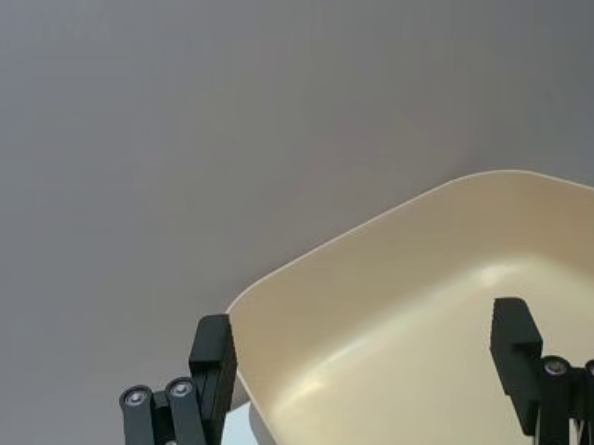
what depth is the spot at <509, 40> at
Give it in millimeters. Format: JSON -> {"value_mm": 437}
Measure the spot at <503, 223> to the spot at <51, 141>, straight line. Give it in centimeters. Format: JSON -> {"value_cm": 30.7}
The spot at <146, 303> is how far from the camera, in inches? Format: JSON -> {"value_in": 14.8}
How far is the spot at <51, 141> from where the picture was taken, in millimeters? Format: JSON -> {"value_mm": 329}
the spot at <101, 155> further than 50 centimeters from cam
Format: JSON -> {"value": false}
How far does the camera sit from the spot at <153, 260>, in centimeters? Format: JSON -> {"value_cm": 37.0}
